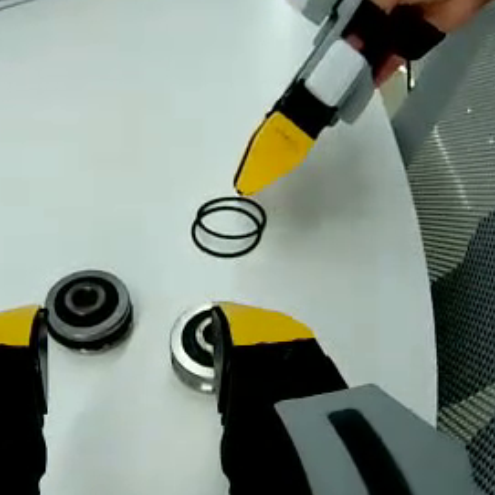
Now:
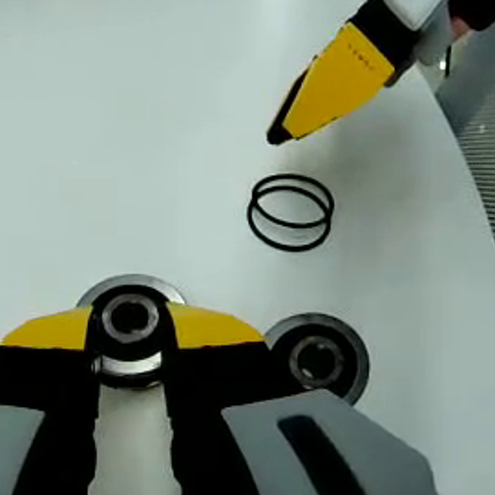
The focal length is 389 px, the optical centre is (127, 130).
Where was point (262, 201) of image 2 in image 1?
[204, 220]
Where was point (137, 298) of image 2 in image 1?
[89, 287]
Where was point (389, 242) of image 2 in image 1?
[315, 251]
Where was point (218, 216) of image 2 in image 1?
[170, 234]
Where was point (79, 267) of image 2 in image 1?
[55, 269]
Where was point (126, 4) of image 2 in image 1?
[118, 47]
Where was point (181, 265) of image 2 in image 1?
[133, 268]
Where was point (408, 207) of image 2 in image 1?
[340, 222]
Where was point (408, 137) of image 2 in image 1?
[354, 160]
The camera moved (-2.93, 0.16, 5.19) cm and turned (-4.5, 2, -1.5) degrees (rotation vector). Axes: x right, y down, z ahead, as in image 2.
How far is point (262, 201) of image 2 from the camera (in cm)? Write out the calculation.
Match in image 1: (204, 220)
Lens distortion: too large to triangulate
Depth by eye ~ 19.1 cm
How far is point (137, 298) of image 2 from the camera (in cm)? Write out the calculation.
Match in image 1: (89, 287)
Lens distortion: too large to triangulate
Depth by eye ~ 12.7 cm
